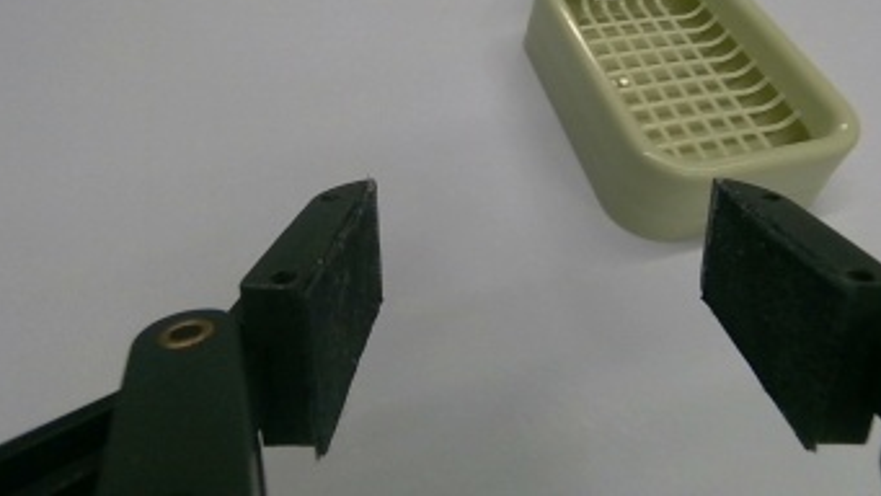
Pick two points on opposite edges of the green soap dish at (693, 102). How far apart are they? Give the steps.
True size ≈ 9.0 cm
Opposite edges: (569, 138), (782, 34)
Size in pixels = √((782 − 569)² + (138 − 34)²) = 237 px
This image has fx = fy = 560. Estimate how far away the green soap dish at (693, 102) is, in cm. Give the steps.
Depth = focal length × true size / size in pixels = 560 × 9.0 / 237 = 21.3 cm
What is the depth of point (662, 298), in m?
0.178
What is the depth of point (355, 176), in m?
0.197
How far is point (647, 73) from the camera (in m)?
0.218
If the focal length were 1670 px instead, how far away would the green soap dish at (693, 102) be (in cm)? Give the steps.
Depth = focal length × true size / size in pixels = 1670 × 9.0 / 237 = 63.4 cm
